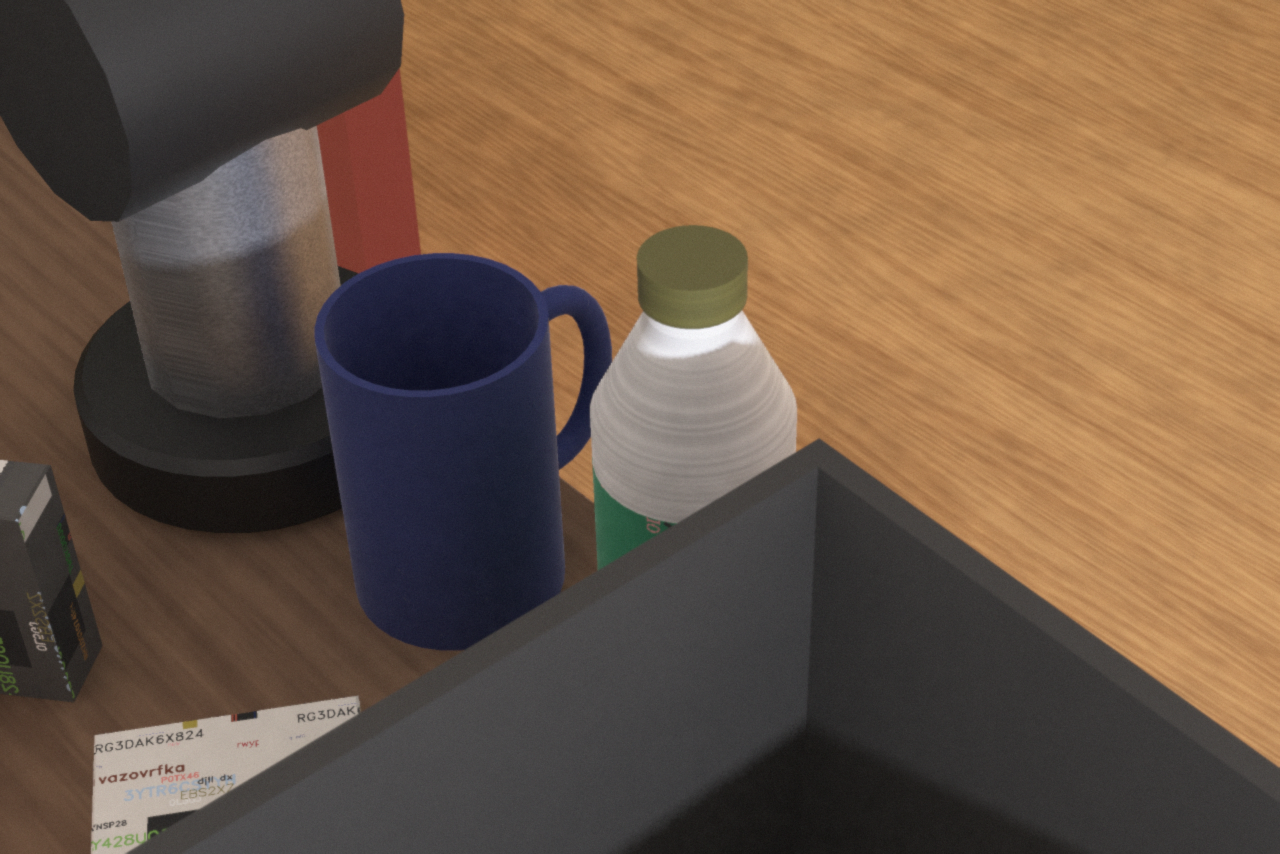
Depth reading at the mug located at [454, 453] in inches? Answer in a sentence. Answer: The camera is separated from the mug located at [454, 453] by 24.4 inches.
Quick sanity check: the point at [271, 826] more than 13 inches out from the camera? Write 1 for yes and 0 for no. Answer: 1
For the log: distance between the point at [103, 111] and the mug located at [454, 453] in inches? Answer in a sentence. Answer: The vector from the point at [103, 111] to the mug located at [454, 453] has a length of 5.8 inches.
